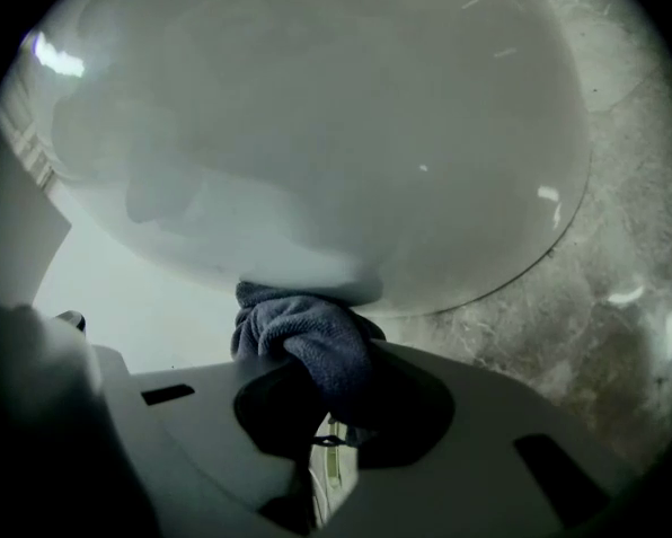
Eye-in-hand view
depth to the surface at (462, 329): 13 cm
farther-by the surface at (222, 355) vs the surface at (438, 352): 28 cm
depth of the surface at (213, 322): 44 cm
